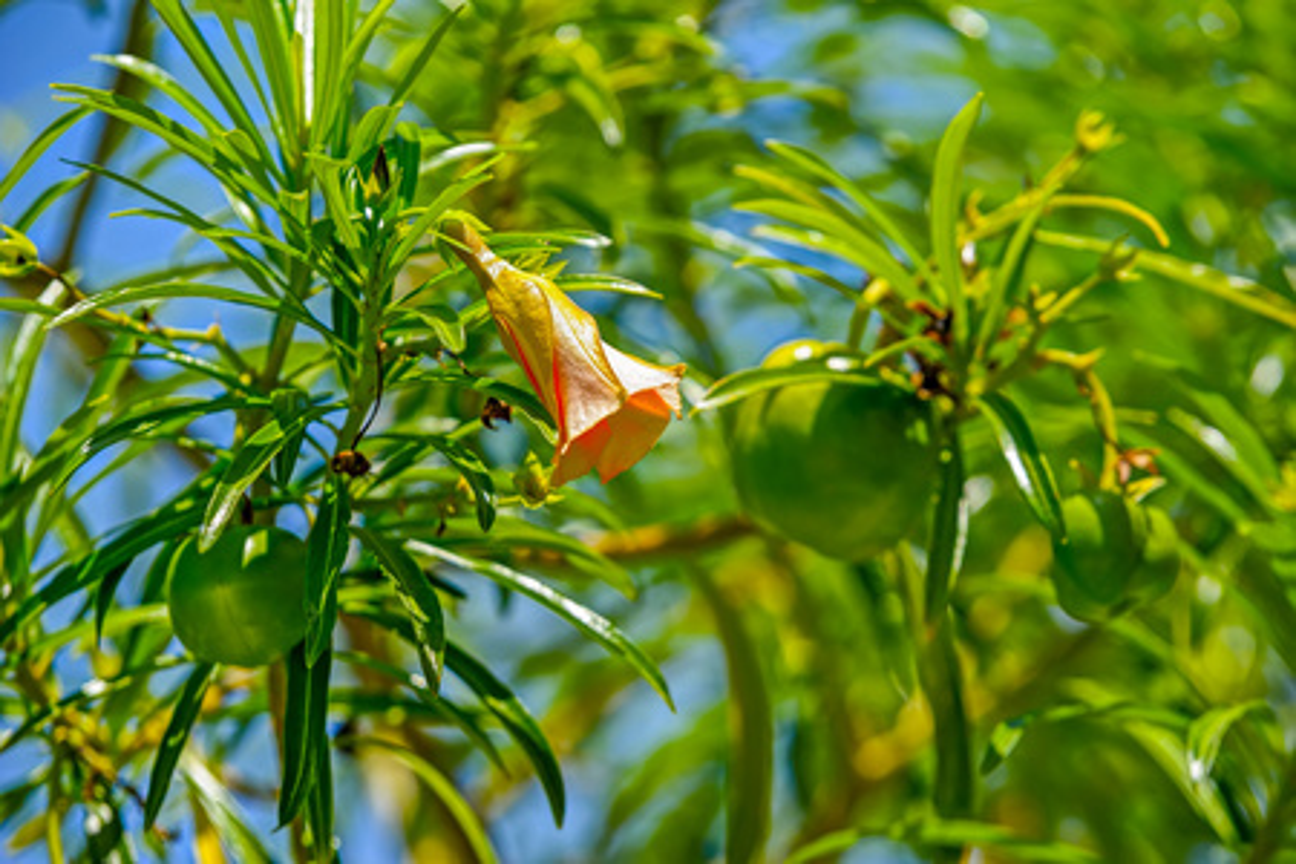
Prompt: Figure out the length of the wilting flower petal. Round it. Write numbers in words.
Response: Five centimetres.

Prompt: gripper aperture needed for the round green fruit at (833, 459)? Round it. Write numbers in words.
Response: Four centimetres.

